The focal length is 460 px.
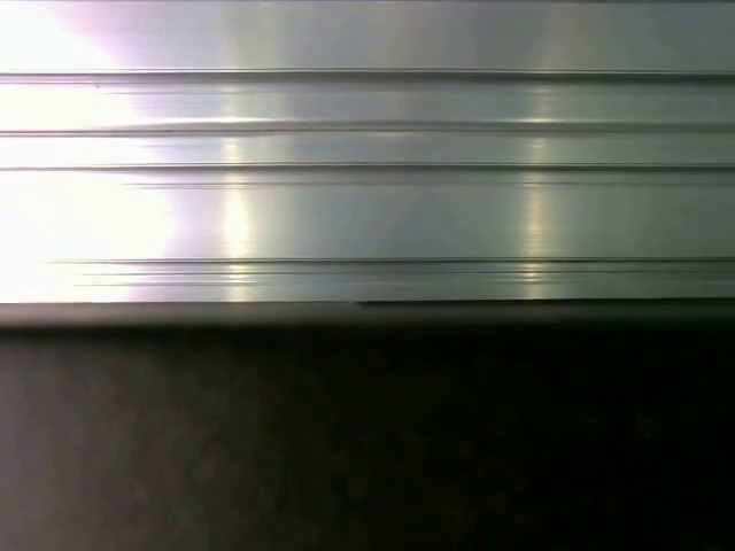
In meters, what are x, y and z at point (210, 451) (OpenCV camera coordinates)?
(-0.055, 0.060, 0.161)

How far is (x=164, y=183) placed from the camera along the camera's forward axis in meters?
0.186

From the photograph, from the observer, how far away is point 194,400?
161mm

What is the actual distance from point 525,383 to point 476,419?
22 mm

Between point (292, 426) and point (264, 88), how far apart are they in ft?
0.443

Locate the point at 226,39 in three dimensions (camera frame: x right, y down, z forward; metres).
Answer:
(-0.058, -0.101, 0.188)

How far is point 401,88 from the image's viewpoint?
18.8 centimetres

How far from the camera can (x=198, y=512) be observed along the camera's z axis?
16.0 cm

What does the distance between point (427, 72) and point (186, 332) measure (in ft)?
0.460

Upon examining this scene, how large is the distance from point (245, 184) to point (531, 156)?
11.7 centimetres

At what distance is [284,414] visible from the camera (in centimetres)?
16.1

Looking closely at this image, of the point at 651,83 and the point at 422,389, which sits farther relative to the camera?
the point at 651,83

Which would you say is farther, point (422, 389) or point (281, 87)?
point (281, 87)

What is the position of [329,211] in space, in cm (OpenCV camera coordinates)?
(-1.5, -2.9, 18.6)

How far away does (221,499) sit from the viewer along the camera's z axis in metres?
0.160

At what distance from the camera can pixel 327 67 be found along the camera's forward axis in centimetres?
18.8

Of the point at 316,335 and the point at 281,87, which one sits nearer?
the point at 316,335

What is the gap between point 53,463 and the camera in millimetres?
160

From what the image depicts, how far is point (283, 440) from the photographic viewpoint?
0.527 feet

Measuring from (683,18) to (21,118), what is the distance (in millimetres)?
274

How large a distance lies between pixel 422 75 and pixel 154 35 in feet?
0.369
